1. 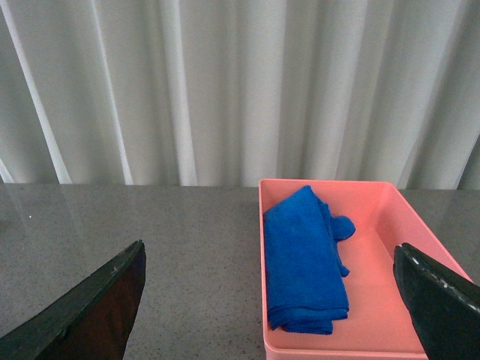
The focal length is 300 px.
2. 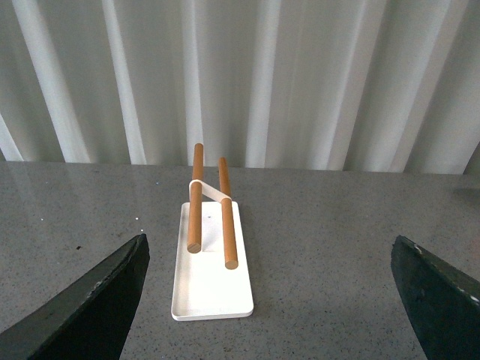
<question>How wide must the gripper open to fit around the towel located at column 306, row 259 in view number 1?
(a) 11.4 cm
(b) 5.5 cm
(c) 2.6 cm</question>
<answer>a</answer>
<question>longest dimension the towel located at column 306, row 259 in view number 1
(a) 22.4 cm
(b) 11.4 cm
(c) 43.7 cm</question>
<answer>a</answer>
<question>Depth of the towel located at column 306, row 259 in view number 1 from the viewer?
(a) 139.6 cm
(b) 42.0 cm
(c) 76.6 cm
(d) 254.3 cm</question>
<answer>b</answer>
